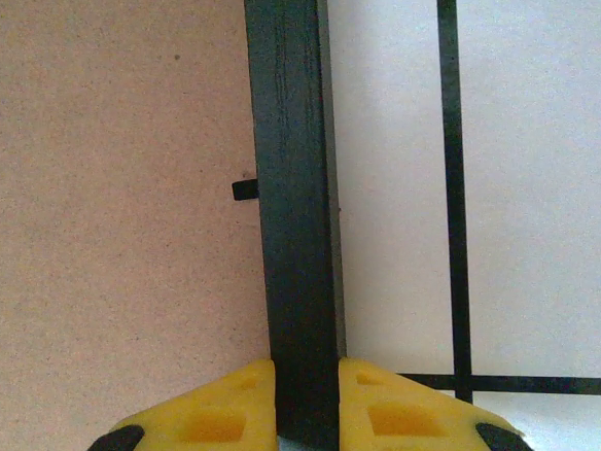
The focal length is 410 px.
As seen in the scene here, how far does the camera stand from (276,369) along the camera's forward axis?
86mm

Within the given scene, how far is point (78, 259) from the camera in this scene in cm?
11.5

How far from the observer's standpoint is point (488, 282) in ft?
0.300

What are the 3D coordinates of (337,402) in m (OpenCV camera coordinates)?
(0.008, 0.037, 0.083)

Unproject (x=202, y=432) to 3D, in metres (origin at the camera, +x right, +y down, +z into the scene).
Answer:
(-0.017, 0.036, 0.069)

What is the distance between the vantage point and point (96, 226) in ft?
0.368

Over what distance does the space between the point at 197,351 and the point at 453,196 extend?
3.02 inches

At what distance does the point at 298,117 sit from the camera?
8.1 cm

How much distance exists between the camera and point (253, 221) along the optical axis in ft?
0.330

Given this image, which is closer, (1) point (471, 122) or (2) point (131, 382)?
(1) point (471, 122)

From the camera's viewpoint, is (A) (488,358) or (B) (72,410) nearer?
(A) (488,358)

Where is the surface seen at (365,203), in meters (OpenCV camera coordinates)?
(0.015, -0.005, 0.095)

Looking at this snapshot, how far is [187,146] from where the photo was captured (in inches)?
4.08

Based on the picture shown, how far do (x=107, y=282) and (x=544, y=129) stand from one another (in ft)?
0.378

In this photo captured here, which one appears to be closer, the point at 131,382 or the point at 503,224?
the point at 503,224

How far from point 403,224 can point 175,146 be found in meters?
0.060

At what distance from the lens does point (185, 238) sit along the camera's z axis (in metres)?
0.105

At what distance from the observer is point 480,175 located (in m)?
0.089

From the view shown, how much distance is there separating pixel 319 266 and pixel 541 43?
0.065m

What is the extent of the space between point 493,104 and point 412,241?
3.4 cm

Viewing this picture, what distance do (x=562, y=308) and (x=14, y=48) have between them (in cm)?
15.4
